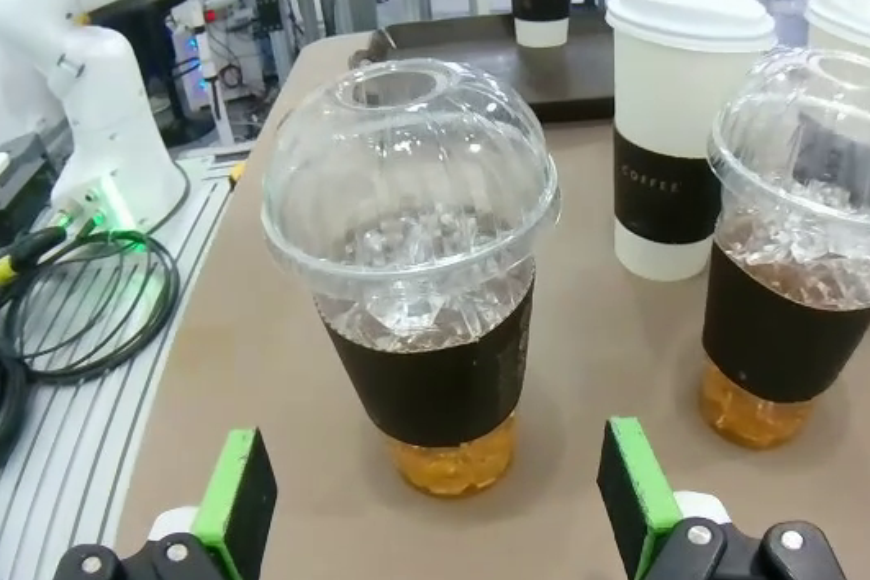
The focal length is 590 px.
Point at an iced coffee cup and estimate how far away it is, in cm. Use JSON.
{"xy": [410, 185], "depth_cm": 14.9}
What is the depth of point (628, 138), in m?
0.31
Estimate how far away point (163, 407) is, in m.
0.29
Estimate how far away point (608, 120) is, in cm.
53.3
